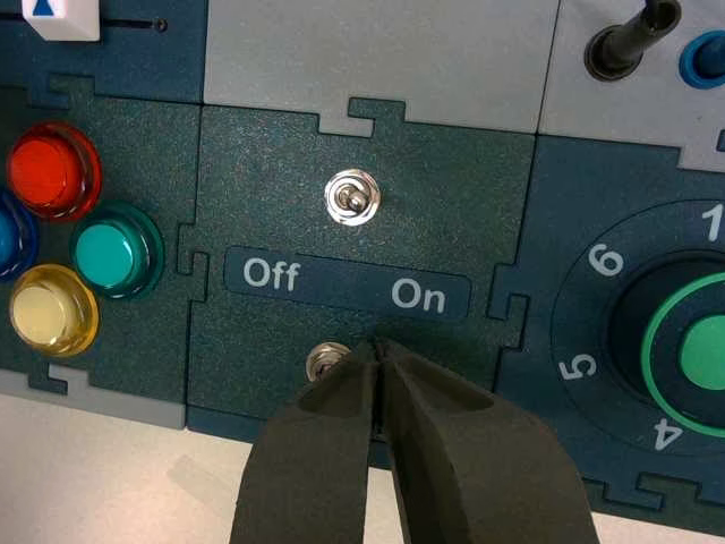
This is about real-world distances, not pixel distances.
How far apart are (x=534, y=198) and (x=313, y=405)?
0.088m

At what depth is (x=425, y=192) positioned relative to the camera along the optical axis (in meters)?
0.142

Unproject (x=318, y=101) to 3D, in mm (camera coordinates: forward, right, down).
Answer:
(141, -13, -50)

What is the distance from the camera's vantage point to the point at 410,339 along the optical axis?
0.489 ft

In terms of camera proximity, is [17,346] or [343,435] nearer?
[343,435]

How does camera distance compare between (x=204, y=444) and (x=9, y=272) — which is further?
(x=204, y=444)

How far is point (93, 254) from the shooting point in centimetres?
14.9

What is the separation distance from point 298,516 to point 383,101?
0.111 meters

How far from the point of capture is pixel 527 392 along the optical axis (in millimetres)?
147

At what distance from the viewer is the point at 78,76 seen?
0.490ft

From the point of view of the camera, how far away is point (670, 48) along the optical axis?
5.03 inches

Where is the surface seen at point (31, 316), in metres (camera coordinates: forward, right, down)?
(0.156, -0.111, 0.015)

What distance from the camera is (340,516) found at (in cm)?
6.9

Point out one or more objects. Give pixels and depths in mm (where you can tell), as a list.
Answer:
- bottom switch (325, 360)
- like switch (351, 198): 144 mm

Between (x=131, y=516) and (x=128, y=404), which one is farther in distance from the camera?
(x=131, y=516)

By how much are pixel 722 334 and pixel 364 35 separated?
121 mm

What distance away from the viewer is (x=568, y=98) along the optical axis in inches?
5.23

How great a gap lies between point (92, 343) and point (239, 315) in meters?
0.056
